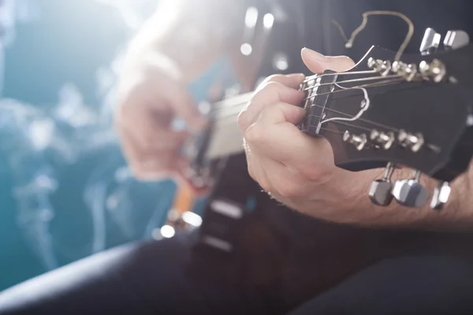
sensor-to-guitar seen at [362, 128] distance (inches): 43
